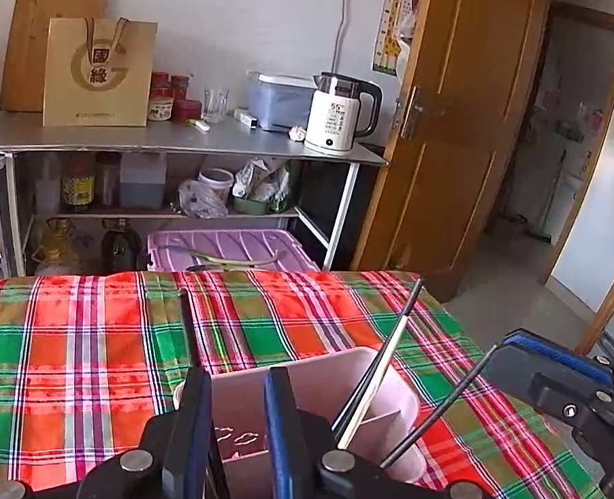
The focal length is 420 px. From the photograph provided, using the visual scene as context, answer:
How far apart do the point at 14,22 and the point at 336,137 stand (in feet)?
3.641

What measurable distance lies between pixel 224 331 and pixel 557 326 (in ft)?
8.209

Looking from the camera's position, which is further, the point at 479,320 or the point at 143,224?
the point at 479,320

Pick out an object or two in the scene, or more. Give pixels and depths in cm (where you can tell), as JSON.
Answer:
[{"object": "dark chopstick", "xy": [187, 333], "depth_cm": 43.3}, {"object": "plaid tabletop", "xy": [9, 388], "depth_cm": 31.0}, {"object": "pink utensil holder", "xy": [373, 419]}]

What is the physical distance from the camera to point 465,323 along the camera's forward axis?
2.043 m

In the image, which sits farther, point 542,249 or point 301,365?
point 542,249

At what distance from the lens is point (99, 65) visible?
3.208 feet

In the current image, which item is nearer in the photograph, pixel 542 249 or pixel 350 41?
pixel 350 41

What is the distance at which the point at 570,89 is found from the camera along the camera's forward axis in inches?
119.34

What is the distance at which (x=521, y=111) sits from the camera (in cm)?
168.6

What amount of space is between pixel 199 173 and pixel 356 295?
110.2 centimetres

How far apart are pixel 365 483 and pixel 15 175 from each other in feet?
3.746

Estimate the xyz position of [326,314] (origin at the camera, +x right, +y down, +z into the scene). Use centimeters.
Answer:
(2.7, 8.7, 55.7)

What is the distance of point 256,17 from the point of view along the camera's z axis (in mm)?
1354

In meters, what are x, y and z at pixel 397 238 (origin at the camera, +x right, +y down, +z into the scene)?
(0.355, -0.044, 1.606)

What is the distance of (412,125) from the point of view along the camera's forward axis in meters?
1.339

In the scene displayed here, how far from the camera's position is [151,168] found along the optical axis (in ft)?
4.350

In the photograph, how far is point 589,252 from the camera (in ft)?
7.904
